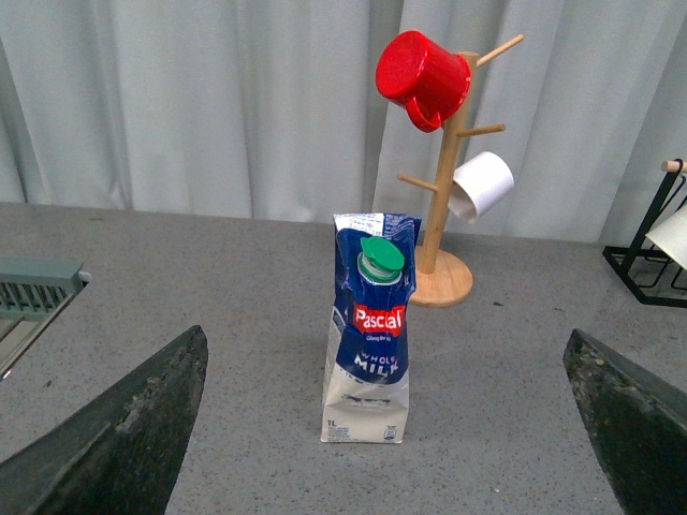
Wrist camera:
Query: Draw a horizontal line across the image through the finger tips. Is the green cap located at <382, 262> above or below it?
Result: Above.
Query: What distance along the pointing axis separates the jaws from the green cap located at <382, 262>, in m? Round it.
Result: About 0.17 m.
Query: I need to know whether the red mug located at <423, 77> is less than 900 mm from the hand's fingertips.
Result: Yes
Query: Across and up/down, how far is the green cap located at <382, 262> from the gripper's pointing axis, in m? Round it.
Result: 0.02 m right and 0.08 m down.
